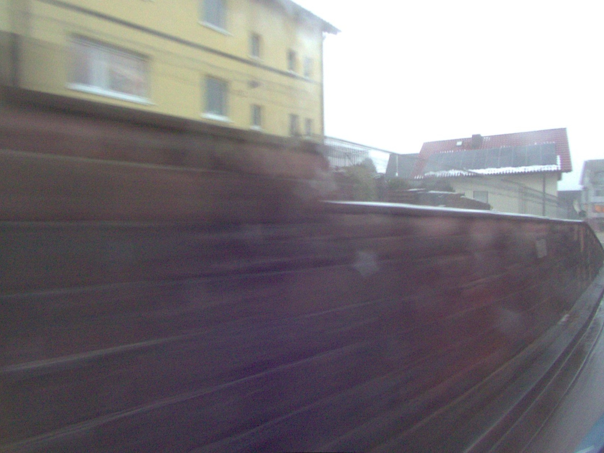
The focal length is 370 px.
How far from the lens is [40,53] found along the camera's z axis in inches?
64.7

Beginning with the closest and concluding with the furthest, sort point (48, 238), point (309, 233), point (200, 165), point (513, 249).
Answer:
point (48, 238), point (200, 165), point (309, 233), point (513, 249)

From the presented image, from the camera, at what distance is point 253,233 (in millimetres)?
1944

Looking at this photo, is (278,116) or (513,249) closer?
(278,116)

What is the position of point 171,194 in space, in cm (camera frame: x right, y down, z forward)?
(-59, -14, 172)

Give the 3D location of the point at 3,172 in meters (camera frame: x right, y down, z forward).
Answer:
(-1.04, -0.18, 1.35)

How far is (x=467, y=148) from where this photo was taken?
1399 inches

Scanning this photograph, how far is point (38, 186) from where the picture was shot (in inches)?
55.1

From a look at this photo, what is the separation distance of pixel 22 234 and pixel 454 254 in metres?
2.90

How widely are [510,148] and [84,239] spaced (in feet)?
123

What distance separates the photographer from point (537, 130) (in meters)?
33.7

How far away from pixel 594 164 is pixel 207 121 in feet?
309

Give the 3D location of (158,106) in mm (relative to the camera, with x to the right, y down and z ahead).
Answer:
(-627, -507, 1670)

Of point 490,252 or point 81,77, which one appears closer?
point 81,77

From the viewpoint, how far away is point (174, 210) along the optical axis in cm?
168

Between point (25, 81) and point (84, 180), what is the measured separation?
1.87 ft

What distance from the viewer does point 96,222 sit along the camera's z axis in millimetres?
1491

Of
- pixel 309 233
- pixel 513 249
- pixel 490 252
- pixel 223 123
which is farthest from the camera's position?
pixel 513 249

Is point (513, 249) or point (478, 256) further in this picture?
point (513, 249)

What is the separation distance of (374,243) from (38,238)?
5.91 feet

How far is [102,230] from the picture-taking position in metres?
1.52

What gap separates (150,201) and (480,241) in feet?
9.92

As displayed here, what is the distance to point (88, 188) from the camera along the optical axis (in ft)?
4.83
